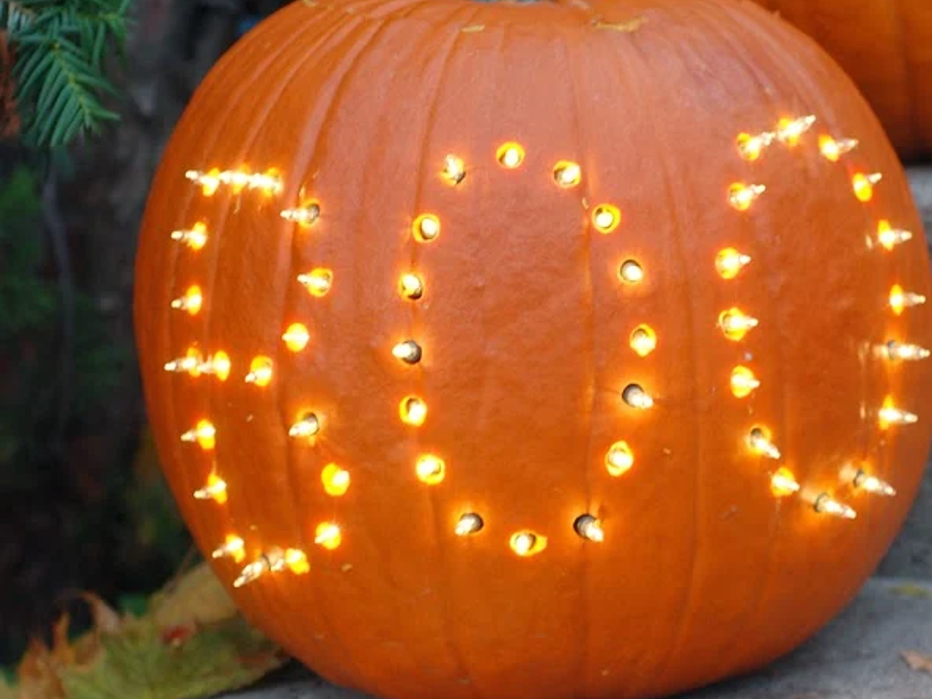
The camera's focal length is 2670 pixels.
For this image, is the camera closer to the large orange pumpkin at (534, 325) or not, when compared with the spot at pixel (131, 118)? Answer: Yes
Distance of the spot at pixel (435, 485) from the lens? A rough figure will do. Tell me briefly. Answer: Somewhere near 1.07 m.
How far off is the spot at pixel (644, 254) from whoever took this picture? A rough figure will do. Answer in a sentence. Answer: I'd say 1.07 m.
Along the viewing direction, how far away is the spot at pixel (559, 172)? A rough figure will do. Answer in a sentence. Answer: Its depth is about 1.07 m.
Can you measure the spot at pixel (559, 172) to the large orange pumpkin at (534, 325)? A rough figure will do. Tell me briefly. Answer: Just about 0.06 m.
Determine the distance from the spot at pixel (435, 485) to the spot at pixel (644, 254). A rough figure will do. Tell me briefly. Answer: Around 0.12 m, point to point.
